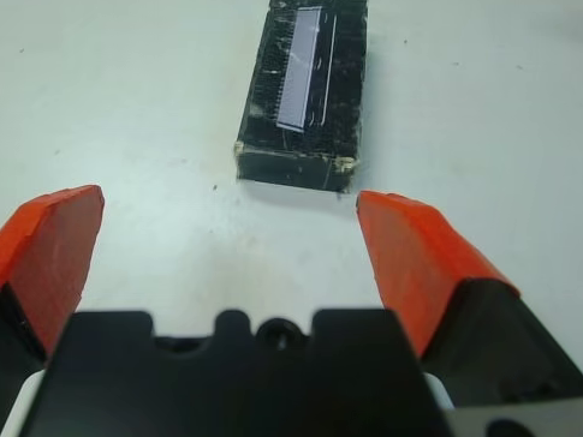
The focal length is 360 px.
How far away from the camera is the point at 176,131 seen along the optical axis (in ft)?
0.63

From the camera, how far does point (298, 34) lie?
8.30 inches

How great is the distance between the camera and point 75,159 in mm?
174

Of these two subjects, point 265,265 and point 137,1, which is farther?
point 137,1

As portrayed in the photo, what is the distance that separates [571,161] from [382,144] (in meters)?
0.10

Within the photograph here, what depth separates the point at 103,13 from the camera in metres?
0.23

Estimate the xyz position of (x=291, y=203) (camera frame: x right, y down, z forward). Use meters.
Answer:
(0.000, -0.007, 0.182)

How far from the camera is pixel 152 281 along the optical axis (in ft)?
0.50

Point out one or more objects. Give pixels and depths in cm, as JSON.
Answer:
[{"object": "lid", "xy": [305, 48], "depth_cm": 20.5}]

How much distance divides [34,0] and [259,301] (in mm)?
259

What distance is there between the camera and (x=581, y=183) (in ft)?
0.71

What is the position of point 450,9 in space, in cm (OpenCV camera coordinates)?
(11.1, -14.9, 28.3)

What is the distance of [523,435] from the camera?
0.171 ft

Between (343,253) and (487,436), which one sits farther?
(343,253)

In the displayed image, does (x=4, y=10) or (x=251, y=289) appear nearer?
(x=251, y=289)

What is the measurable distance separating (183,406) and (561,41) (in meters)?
0.34

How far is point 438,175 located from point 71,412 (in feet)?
0.65

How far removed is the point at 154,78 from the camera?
0.21m
